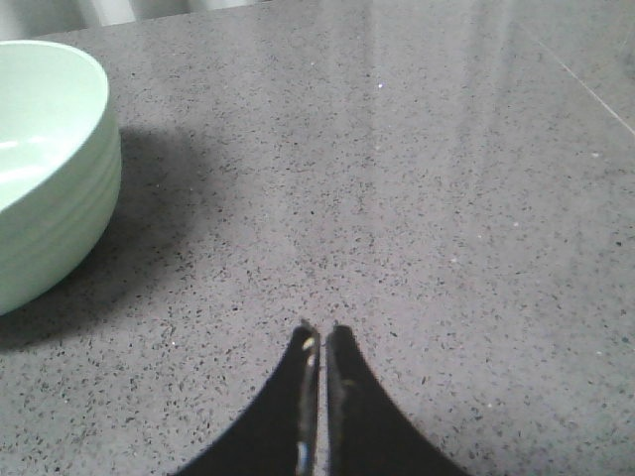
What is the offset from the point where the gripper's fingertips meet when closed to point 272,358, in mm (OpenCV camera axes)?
(-26, 36, 134)

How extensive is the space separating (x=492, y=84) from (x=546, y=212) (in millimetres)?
155

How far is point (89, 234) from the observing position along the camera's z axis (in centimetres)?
26.3

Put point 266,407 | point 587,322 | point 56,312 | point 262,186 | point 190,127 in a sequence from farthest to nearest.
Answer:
point 190,127 > point 262,186 > point 56,312 > point 587,322 > point 266,407

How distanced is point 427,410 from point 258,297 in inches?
4.32

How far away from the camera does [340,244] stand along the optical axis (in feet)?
0.99

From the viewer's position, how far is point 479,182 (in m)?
0.33

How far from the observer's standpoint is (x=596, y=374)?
0.23m

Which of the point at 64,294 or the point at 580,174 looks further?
the point at 580,174

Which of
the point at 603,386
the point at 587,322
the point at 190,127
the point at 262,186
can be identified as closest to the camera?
the point at 603,386

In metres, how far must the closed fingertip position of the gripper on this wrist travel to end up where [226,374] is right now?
0.14

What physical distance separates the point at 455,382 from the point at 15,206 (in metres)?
0.21

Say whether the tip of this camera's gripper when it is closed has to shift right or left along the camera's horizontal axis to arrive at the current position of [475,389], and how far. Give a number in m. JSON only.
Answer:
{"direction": "right", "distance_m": 0.072}

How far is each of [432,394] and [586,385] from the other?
0.235 ft

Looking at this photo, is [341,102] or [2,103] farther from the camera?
[341,102]

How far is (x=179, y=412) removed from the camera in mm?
235

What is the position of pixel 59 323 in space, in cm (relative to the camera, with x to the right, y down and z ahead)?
(-14.8, 5.4, 27.7)

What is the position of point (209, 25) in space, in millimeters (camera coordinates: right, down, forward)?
(-124, -225, 544)

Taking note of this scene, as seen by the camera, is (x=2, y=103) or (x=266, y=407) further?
(x=2, y=103)

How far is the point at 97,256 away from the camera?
311 millimetres

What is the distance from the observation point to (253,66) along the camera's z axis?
0.47 m

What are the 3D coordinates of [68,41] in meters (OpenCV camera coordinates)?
(-0.280, -0.207, 0.545)

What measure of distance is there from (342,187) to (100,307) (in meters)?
0.17

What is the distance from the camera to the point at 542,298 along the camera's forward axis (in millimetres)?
263

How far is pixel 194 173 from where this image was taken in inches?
14.36

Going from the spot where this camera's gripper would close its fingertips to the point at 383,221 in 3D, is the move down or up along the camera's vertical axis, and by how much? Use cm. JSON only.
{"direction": "up", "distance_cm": 3.6}

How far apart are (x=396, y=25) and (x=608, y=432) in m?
0.42
